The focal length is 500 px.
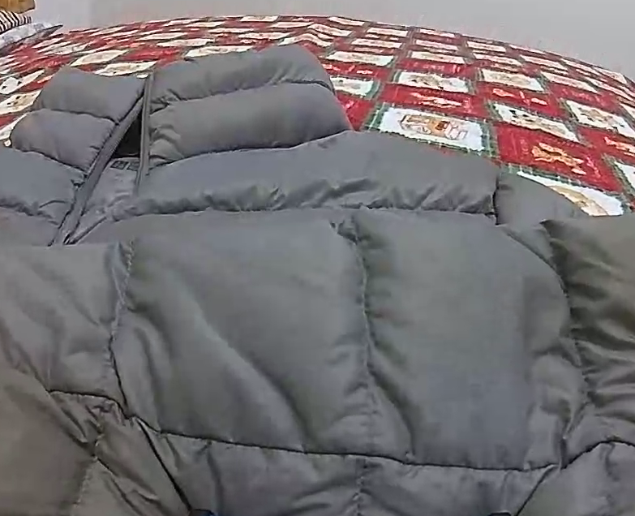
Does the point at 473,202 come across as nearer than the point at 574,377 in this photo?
No

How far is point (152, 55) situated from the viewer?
25.32 inches

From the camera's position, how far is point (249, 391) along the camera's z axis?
0.357 feet

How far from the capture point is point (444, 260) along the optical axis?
137 mm

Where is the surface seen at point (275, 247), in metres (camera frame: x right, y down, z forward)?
(-0.012, -0.003, 0.146)

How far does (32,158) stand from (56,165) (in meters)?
0.020

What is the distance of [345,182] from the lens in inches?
8.24

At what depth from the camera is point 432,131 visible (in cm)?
34.9

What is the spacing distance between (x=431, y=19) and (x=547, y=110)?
5.097ft

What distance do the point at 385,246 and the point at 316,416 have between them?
0.192 ft

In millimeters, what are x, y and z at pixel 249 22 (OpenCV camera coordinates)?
(-148, -516, 985)

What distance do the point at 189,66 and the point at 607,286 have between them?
0.738ft

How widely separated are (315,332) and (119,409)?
0.051m

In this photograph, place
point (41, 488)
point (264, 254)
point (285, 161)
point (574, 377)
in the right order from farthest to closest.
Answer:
point (285, 161)
point (264, 254)
point (574, 377)
point (41, 488)

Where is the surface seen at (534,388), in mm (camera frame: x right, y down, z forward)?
(53, 30, 111)

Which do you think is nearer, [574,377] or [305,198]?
[574,377]

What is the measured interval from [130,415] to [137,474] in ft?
0.049

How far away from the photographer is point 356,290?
131 mm

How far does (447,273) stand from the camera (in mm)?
134

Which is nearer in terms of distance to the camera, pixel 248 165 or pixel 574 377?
pixel 574 377

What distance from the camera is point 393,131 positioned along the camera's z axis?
1.125 ft

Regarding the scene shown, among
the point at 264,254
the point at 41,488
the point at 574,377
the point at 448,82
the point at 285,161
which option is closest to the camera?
the point at 41,488

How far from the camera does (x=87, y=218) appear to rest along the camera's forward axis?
21.1cm
